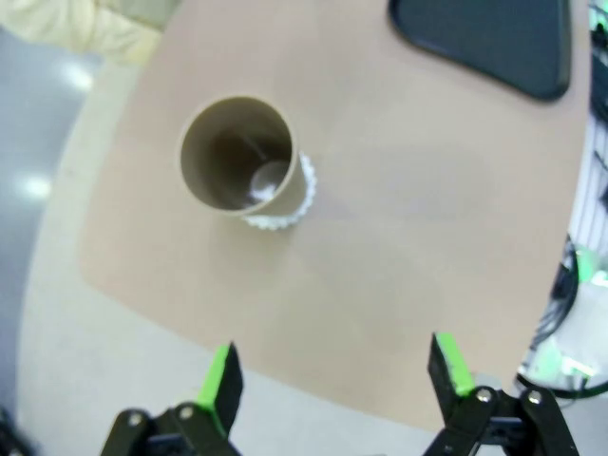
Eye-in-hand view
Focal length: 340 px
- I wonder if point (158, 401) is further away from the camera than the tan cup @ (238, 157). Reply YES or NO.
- YES
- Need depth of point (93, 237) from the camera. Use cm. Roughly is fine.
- 41 cm, roughly.
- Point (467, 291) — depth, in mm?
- Estimated at 356 mm.
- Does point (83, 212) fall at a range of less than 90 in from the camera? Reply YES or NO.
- YES
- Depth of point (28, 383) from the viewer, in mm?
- Point (28, 383) sits about 1431 mm away.
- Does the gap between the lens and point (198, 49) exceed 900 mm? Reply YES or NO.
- NO
